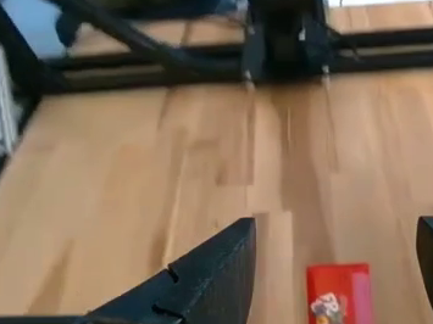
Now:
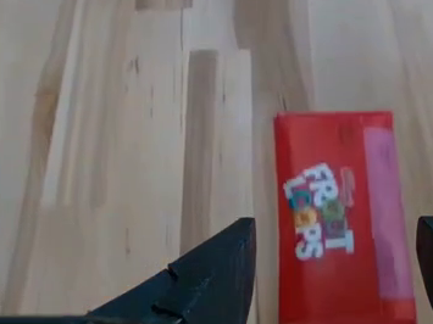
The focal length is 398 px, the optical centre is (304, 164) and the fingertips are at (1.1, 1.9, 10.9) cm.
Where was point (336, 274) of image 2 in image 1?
out of view
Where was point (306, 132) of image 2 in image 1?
[323, 275]
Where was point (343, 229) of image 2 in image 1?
out of view
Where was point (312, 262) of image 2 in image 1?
out of view
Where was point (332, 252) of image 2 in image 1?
out of view
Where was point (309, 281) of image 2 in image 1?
out of view
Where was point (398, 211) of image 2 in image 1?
[370, 319]
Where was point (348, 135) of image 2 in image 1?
[344, 278]
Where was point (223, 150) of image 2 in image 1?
[274, 281]
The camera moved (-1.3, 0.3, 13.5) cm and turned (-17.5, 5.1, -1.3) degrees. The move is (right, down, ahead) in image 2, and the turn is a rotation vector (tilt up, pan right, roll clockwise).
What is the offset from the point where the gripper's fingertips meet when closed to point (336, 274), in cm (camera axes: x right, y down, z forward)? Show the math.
Match in image 1: out of view, so can't triangulate
Depth by eye ≈ 11.3 cm
Right of the camera = (x - centre x) * depth / focal length = (336 - 304) * 11.3 / 398 = 0.9 cm
Down from the camera = (y - centre y) * depth / focal length = (274 - 164) * 11.3 / 398 = 3.1 cm
From the fingertips = (right, down, depth) - fingertips = (0.9, 3.1, 11.3) - (1.1, 1.9, 10.9) = (-0.2, 1.2, 0.4) cm
Between the fingers? maybe
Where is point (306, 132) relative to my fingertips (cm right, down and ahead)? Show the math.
Match in image 1: (323, 275)
Lens distortion: small
Corrected for the turn = (323, 275) rotated by (17.5, -5.1, 1.3) degrees = (286, 151)
Disparity in x = 286 - 306 = -20 px
Pixels from centre = 286 - 304 = -18 px
Depth = (focal length * move right - pixels from centre * move ahead) / disparity = (398 * (-1.3) - (-18) * 13.5) / (-20) = (-517.4 - (-243)) / (-20) = -274.4 / (-20) = 13.7 cm
Right of the camera = (x - centre x) * depth / focal length = (306 - 304) * 13.7 / 398 = 0.1 cm
Down from the camera = (y - centre y) * depth / focal length = (132 - 164) * 13.7 / 398 = -1.1 cm
From the fingertips = (right, down, depth) - fingertips = (0.1, -1.1, 13.7) - (1.1, 1.9, 10.9) = (-1.0, -3.0, 2.8) cm
Between the fingers? no
